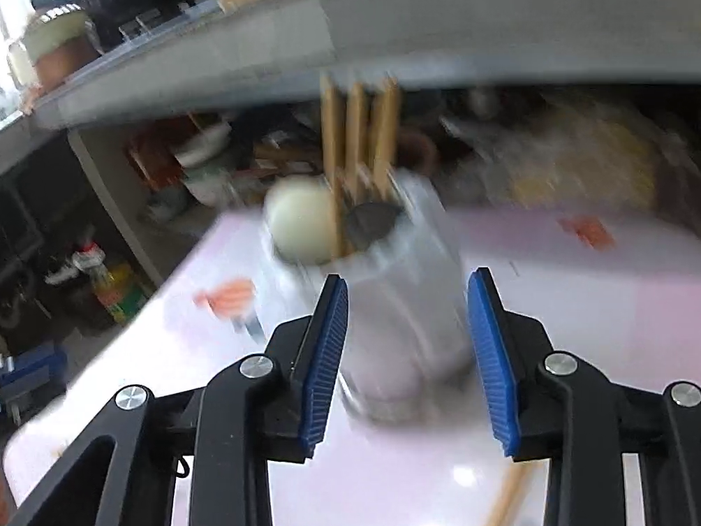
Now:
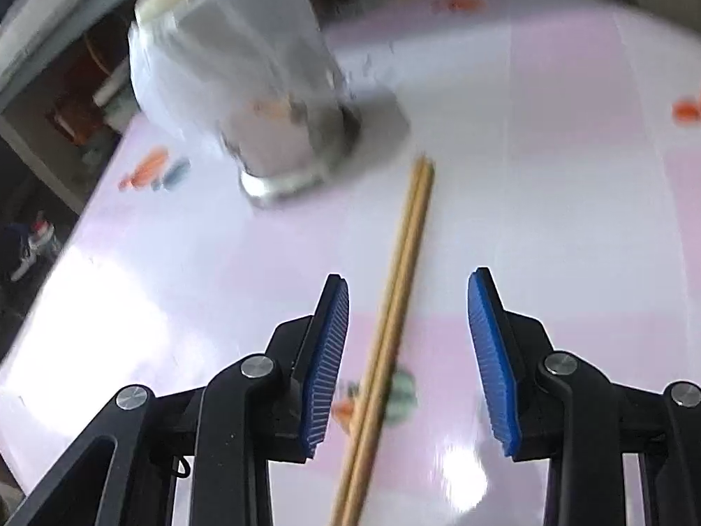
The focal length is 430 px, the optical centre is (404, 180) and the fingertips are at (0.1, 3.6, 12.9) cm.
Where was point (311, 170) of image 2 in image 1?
[418, 408]
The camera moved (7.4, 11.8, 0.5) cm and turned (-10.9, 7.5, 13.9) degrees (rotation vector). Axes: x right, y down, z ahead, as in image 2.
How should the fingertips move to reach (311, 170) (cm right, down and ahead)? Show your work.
Same point in image 1: (418, 408)
Lens distortion: too large to triangulate
Estimated depth ≈ 31.4 cm
Right of the camera = (x − centre x) × depth ÷ focal length = (311 − 404) × 31.4 ÷ 430 = -6.8 cm
Down from the camera = (y − centre y) × depth ÷ focal length = (170 − 180) × 31.4 ÷ 430 = -0.7 cm
Offset = (right, down, depth) − fingertips = (-6.8, -0.7, 31.4) − (0.1, 3.6, 12.9) = (-6.9, -4.3, 18.5) cm
Between the fingers? no
